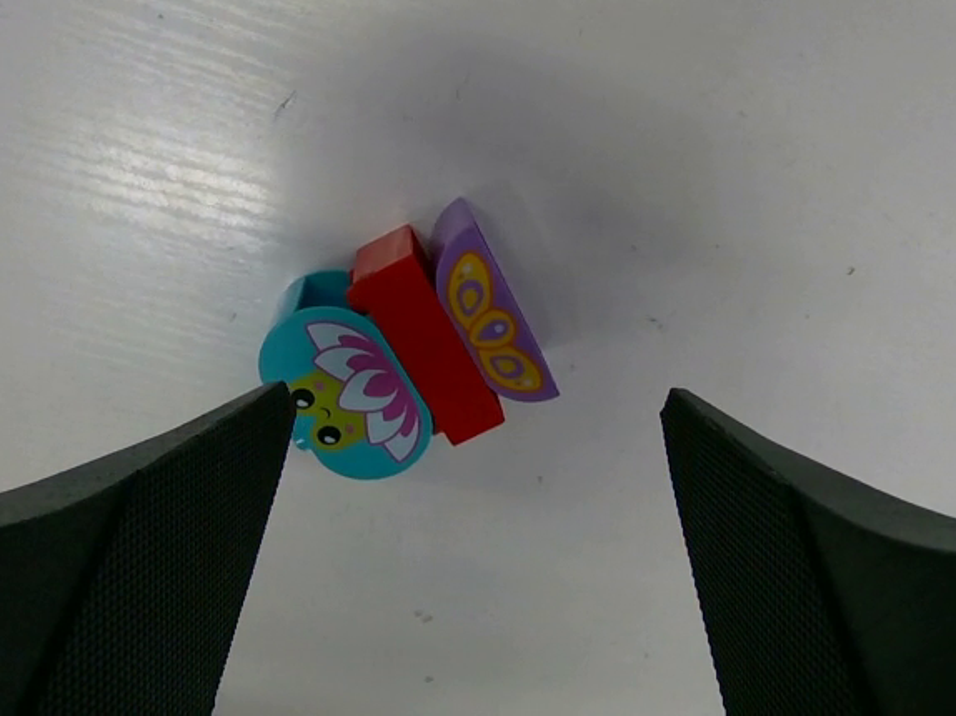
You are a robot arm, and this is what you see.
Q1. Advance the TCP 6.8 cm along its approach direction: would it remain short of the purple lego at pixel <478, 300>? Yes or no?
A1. No.

